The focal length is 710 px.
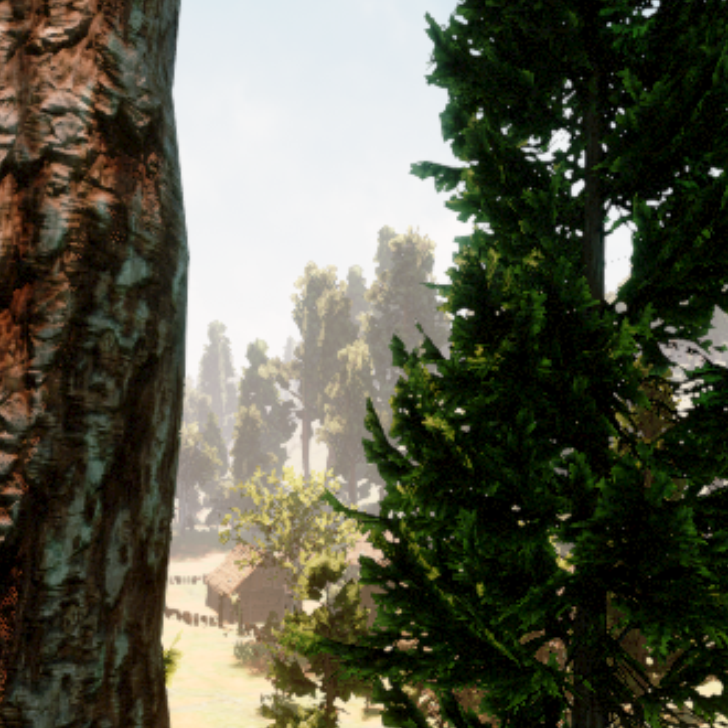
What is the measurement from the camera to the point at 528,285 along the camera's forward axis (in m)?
7.70

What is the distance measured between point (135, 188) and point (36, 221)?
22.6 inches

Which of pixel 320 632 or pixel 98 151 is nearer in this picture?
pixel 98 151

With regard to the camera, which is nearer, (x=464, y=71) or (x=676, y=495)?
(x=464, y=71)

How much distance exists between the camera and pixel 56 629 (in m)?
3.59

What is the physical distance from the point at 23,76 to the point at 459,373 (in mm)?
5587

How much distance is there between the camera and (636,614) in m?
6.77

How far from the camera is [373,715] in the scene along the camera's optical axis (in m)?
46.8

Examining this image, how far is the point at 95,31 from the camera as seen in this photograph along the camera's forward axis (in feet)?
15.0

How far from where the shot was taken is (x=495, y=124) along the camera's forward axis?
1040 centimetres

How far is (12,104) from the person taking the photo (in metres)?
4.28

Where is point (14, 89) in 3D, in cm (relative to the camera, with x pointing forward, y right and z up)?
(431, -183, 142)

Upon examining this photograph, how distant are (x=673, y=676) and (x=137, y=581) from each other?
847 centimetres

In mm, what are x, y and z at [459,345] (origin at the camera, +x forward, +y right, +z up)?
(8905, 1252, 186)

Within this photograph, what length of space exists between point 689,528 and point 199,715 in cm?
4565

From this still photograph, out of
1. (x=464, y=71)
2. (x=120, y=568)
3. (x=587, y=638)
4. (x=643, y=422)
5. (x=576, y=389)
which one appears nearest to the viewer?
(x=120, y=568)

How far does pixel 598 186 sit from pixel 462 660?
6933 mm

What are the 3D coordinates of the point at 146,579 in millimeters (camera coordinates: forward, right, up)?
(4023, -1201, -1236)

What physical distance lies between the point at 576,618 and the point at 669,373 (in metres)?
30.8

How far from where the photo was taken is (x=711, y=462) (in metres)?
7.91

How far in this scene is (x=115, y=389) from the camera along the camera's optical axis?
3996mm

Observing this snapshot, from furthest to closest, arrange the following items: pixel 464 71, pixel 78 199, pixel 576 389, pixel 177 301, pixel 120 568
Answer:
pixel 464 71 > pixel 576 389 > pixel 177 301 > pixel 78 199 > pixel 120 568

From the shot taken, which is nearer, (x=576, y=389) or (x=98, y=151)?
(x=98, y=151)
